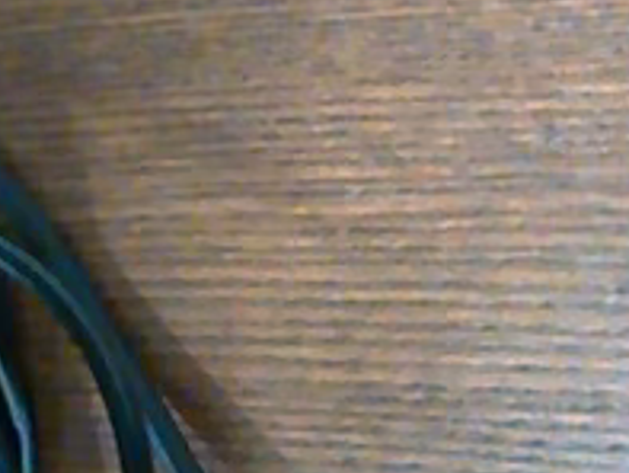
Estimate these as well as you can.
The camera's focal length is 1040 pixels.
Question: How far off is the surface at 97,132 from whoever took this picture?
Answer: About 12.7 centimeters

Question: Can you tell how far the surface at 269,388 is from the camera?
Answer: About 12.7 centimeters

Question: Looking at this photo, what's the depth of the surface at 100,270?
Answer: About 12.8 centimeters

Question: Give me the range from the camera to the surface at 362,302.
Answer: About 12.6 centimeters

Question: Give me the depth of the surface at 221,228.
Answer: About 12.7 centimeters

Question: What distance is the surface at 311,123 from the camera at?
Answer: About 12.6 centimeters

Question: distance from camera to the surface at 23,65?
Answer: About 12.8 centimeters

Question: The surface at 100,270 is how far from the surface at 23,65?
Answer: About 2.7 centimeters

